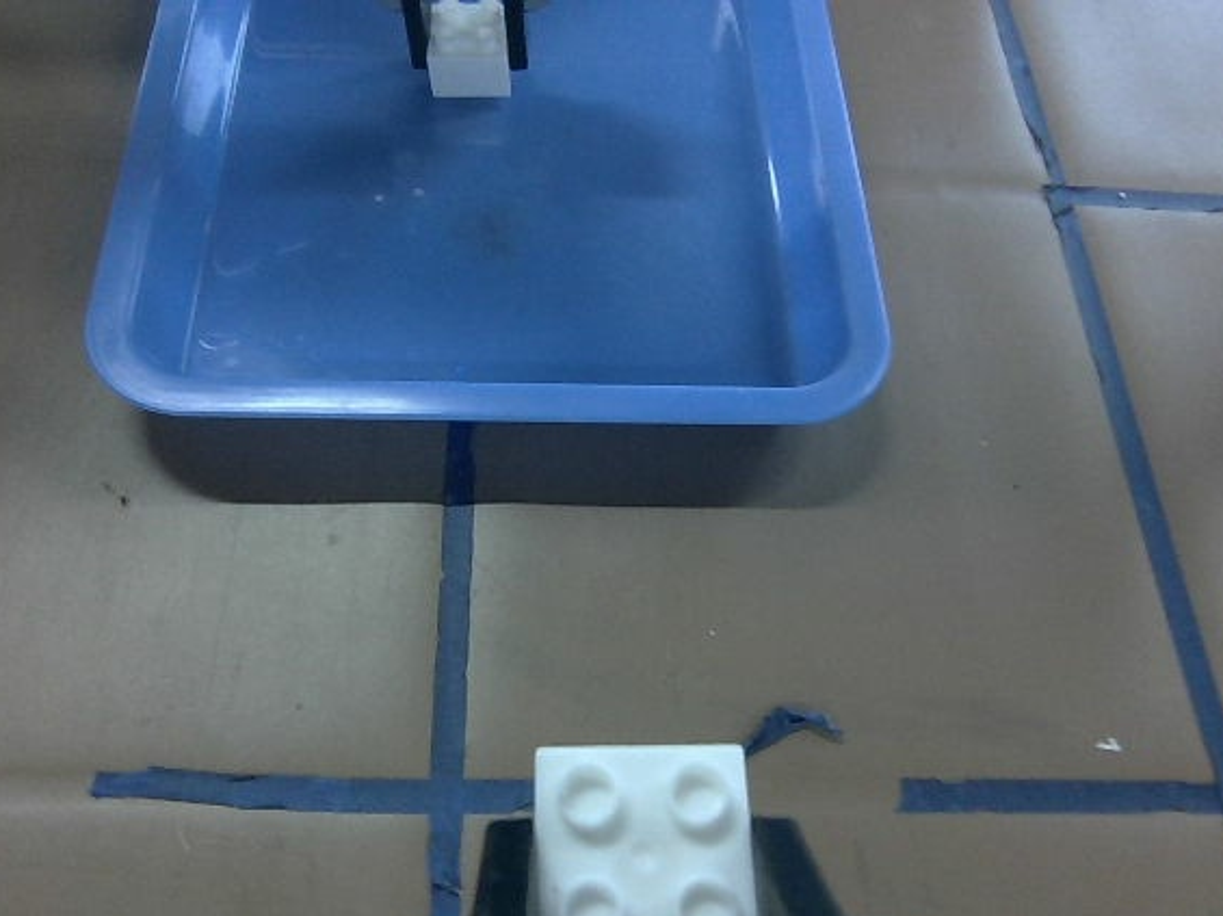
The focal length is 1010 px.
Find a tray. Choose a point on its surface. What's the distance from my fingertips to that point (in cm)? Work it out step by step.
Where the fingertips would meet: pixel (642, 885), depth: about 16.0 cm
Tray: pixel (628, 239), depth: about 38.3 cm
Forward = object depth - fingertip depth = 38.3 - 16.0 = 22.3 cm
Right of the fingertips: about 1.2 cm
Down from the fingertips: about -16.6 cm
Distance = sqrt(forward^2 + right^2 + down^2) = sqrt(22.3^2 + 1.2^2 + (-16.6)^2) = 27.8 cm
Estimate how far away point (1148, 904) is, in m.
0.29
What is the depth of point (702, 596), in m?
0.32
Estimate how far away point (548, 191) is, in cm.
39.1
